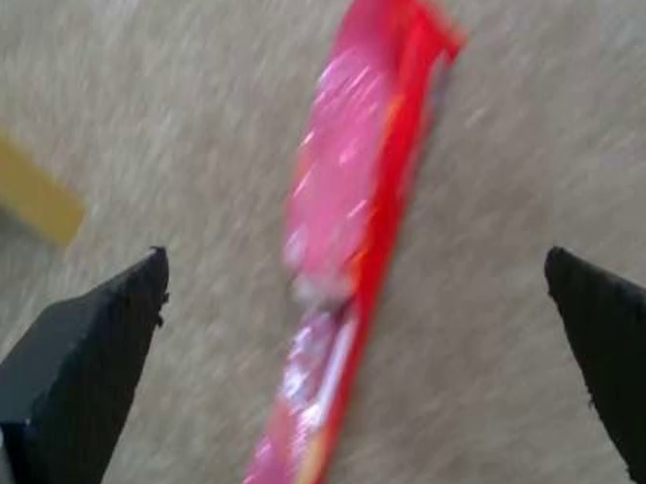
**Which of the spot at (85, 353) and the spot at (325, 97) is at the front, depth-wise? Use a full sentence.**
Of the spot at (85, 353) and the spot at (325, 97), the lower depth value goes to the spot at (85, 353).

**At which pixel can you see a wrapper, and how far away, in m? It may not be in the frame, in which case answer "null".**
(341, 289), 0.195 m

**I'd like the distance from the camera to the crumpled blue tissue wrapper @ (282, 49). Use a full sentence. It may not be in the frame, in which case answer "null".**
null

